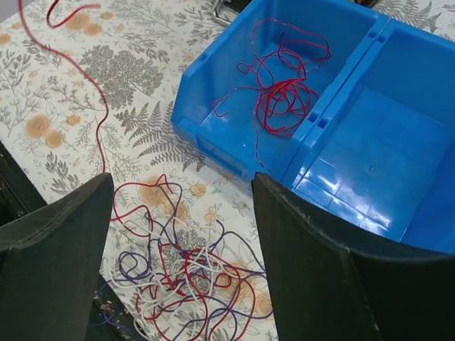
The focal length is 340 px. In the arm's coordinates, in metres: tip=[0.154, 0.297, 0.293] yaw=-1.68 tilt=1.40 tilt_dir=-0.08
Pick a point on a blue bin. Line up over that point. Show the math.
Blue bin: at (349, 25)
Where the gripper would land: (215, 275)
Offset right in the picture ≈ 0.182 m
Offset up in the picture ≈ 0.274 m
Picture right, in the arm's axes = (cos(yaw), sin(yaw)) = (cos(-1.68), sin(-1.68)) = (-0.109, -0.994)
Picture up, in the arm's axes = (-sin(yaw), cos(yaw)) = (0.994, -0.109)
Move = offset right × picture right + offset up × picture up = 0.182 × (-0.109, -0.994) + 0.274 × (0.994, -0.109) = (0.253, -0.211) m
Target = tip + move = (0.154, 0.297) + (0.253, -0.211) = (0.407, 0.086) m
Distance to move = √(0.253² + (-0.211)²) = 0.329 m
Lined up before the move (within 0.02 m)? 0.329 ≥ 0.02, so no
